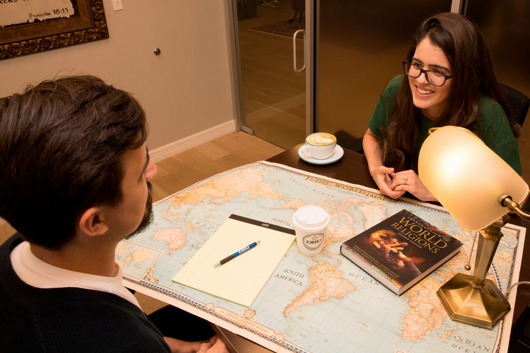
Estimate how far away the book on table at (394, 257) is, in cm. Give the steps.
Endpoints: (340, 253), (461, 243)
Real span ≈ 31.8 cm
Apparent span = √((461 − 340)² + (253 − 243)²) = 121 px
Focal length ≈ 380 px
Distance = focal length × real span ÷ apparent span = 380 × 31.8 ÷ 121 = 99.9 cm
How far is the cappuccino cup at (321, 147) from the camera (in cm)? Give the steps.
Endpoints: (305, 143), (336, 143)
Real span ≈ 11.8 cm
Apparent span = 336 − 305 = 31 px
Distance = focal length × real span ÷ apparent span = 380 × 11.8 ÷ 31 = 144.6 cm
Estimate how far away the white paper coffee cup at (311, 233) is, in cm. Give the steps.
Endpoints: (311, 205), (311, 255)
Real span ≈ 13.3 cm
Apparent span = 255 − 205 = 50 px
Distance = focal length × real span ÷ apparent span = 380 × 13.3 ÷ 50 = 101.1 cm
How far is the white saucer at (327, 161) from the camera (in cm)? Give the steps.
Endpoints: (298, 154), (343, 154)
Real span ≈ 17.6 cm
Apparent span = 343 − 298 = 45 px
Distance = focal length × real span ÷ apparent span = 380 × 17.6 ÷ 45 = 148.6 cm
